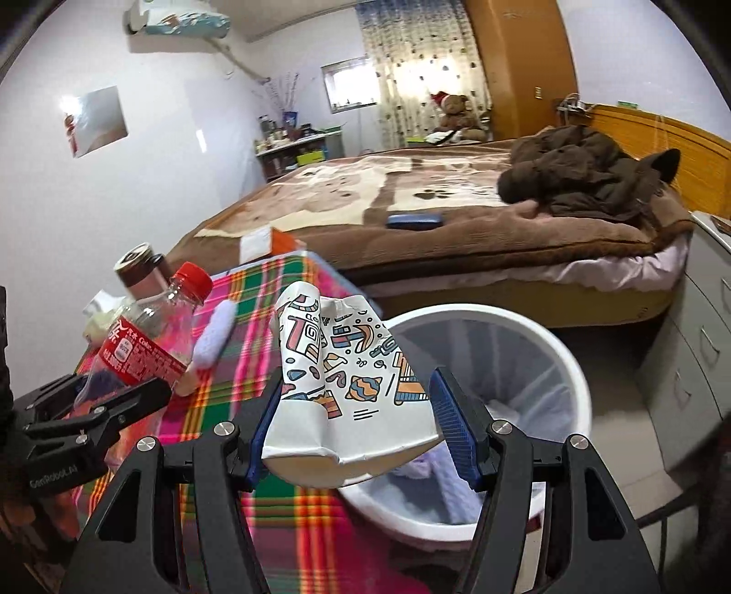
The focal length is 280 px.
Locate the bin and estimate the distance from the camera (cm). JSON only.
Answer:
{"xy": [571, 366], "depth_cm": 19.8}

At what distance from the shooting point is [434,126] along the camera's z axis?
2113 millimetres

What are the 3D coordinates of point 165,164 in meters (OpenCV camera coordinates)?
(-1.235, -0.895, 1.326)

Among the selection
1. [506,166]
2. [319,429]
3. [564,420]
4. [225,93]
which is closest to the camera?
[319,429]

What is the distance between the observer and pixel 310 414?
3.48 inches

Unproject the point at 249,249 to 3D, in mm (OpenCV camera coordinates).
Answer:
(-225, -112, 545)

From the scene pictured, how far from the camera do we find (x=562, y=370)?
0.685ft

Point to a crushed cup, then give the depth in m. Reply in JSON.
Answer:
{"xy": [347, 384], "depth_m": 0.110}

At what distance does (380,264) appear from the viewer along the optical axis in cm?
57.4

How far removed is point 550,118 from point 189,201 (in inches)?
98.59

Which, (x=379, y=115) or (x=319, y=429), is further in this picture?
(x=379, y=115)

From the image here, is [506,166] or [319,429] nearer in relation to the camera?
[319,429]

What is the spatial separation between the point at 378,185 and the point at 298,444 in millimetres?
1082

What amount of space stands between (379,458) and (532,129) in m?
2.067

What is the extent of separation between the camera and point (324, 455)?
0.080m

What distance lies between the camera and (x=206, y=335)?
1.030 ft

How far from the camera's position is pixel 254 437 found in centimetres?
7.4

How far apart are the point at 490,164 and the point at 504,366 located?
113.9 centimetres

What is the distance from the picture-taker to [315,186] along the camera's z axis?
120.3cm
